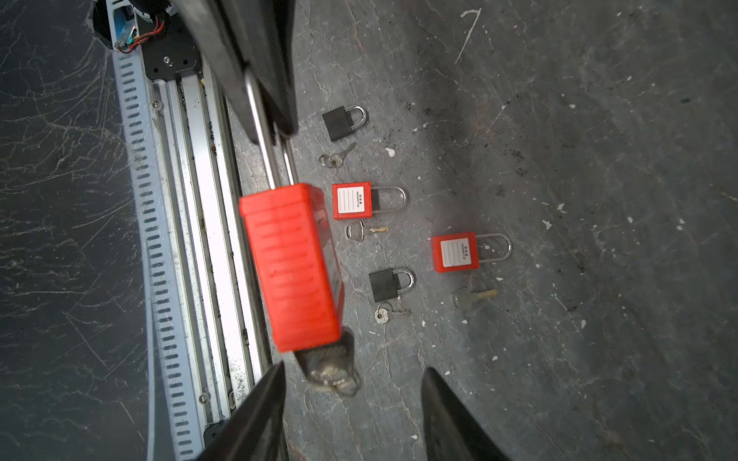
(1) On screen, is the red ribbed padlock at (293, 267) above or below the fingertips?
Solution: above
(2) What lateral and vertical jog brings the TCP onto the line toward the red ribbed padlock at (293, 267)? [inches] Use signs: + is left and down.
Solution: (+0.7, -1.7)
